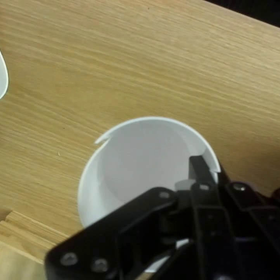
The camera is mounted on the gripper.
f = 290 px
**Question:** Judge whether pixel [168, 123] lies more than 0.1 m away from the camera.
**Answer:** Yes

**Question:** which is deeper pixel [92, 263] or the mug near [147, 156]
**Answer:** The mug near [147, 156]

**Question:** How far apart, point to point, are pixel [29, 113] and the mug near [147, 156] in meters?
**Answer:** Approximately 0.215 m

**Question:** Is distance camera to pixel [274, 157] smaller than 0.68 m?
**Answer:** Yes

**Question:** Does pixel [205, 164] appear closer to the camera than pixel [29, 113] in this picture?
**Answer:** Yes

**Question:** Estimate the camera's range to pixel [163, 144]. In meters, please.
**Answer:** Approximately 0.195 m

